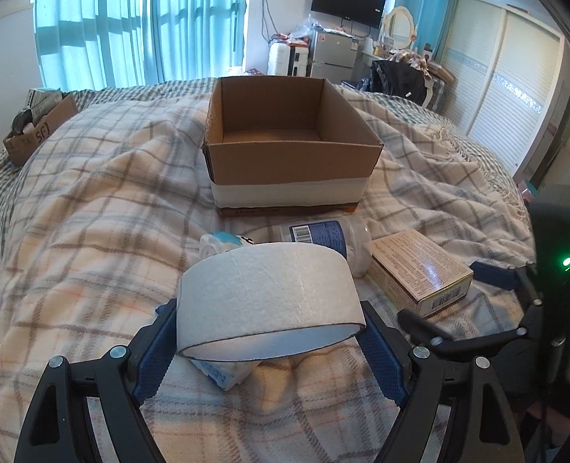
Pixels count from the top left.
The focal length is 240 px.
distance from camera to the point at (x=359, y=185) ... 274 millimetres
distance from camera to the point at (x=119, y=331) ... 125 millimetres
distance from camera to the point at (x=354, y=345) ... 168 millimetres
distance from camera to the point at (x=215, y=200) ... 272 millimetres
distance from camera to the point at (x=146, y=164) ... 266 millimetres
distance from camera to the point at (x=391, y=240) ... 246 millimetres
